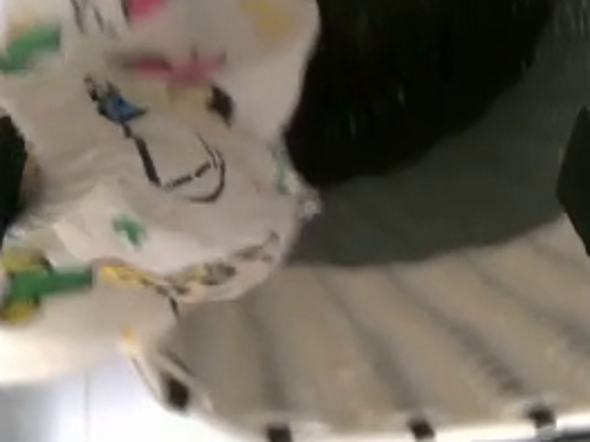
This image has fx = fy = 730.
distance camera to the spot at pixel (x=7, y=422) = 653 mm.
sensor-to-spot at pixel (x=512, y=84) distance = 548 mm.
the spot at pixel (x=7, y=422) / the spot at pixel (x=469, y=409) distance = 528 mm.
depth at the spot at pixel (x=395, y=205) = 461 mm.
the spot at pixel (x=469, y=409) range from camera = 247 mm.
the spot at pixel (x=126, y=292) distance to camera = 183 mm.
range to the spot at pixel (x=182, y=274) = 184 mm.
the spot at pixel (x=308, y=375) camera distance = 262 mm.
